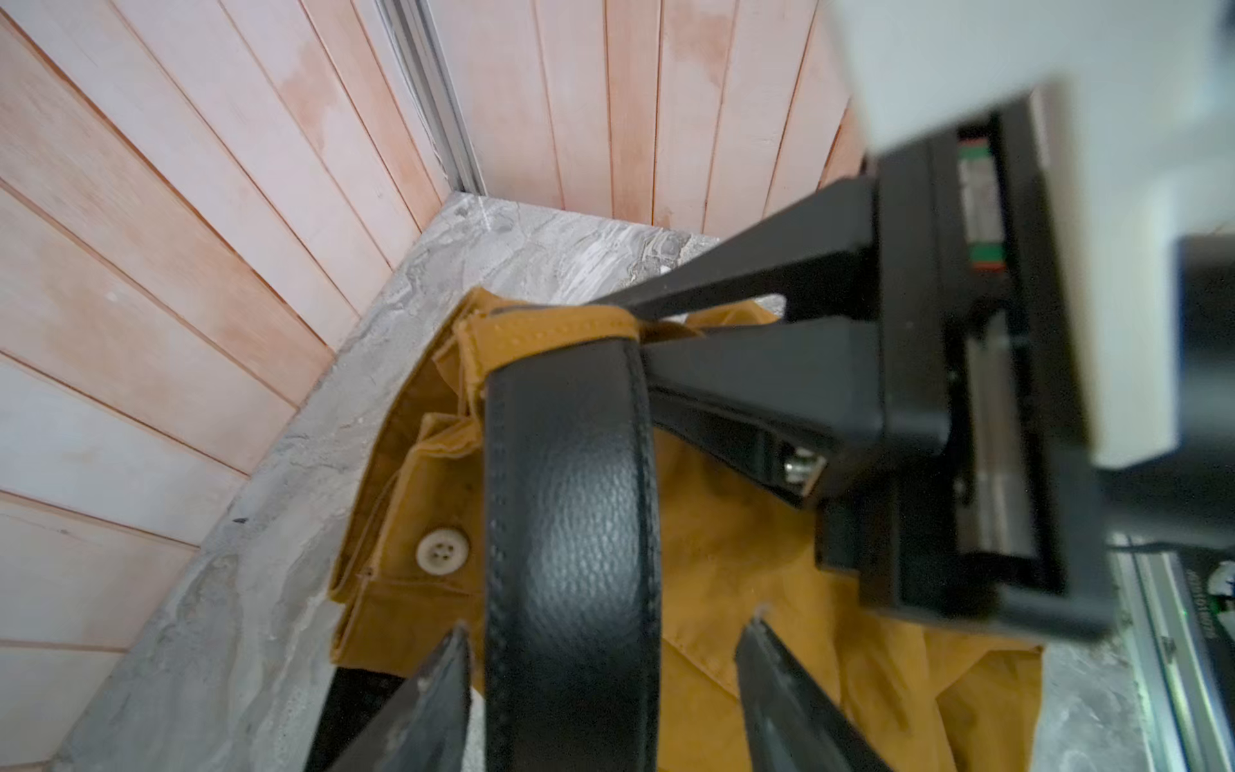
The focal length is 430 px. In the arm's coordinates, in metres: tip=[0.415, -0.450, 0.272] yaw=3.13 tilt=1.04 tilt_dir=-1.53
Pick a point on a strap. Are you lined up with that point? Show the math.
Strap: at (572, 612)
Going straight down, the gripper lands at: (606, 639)
Error right in the picture: about -0.004 m
Error up in the picture: about 0.002 m
Picture right, in the arm's axes = (cos(yaw), sin(yaw)) = (cos(3.13), sin(3.13)) = (-1.000, 0.012)
Picture up, in the arm's axes = (-sin(yaw), cos(yaw)) = (-0.012, -1.000)
Move = error right * picture right + error up * picture up = -0.004 * (-1.000, 0.012) + 0.002 * (-0.012, -1.000) = (0.004, -0.002) m
Goal = tip + move = (0.415, -0.450) + (0.004, -0.002) = (0.419, -0.452) m
Distance to move = sqrt(0.004^2 + (-0.002)^2) = 0.004 m
Lined up (within 0.02 m)? 0.004 < 0.02, so yes
